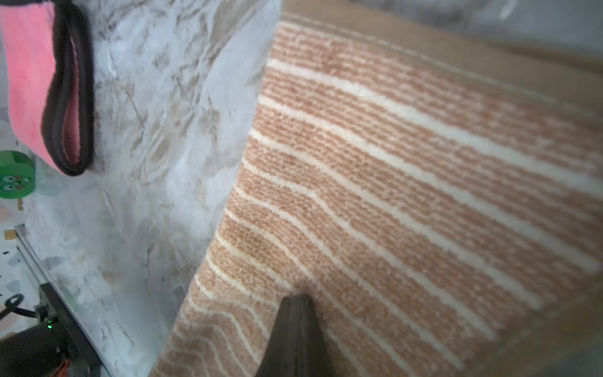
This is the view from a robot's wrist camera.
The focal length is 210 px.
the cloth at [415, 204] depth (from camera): 69 mm
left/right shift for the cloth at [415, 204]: Right 38 mm
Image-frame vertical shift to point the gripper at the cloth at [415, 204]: Up
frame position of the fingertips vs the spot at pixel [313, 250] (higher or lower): Lower
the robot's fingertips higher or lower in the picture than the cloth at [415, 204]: Lower
